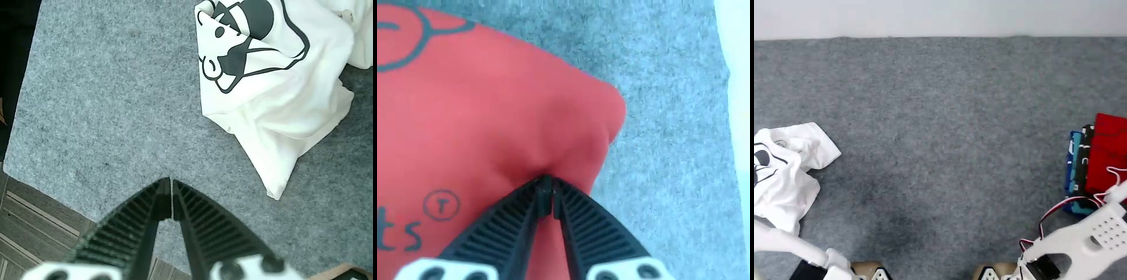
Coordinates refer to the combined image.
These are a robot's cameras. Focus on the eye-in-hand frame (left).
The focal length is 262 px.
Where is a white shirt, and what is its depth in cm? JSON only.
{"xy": [279, 99], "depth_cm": 21.8}
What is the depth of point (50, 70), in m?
0.35
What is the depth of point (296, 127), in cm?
22.1
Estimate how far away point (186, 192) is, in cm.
12.3
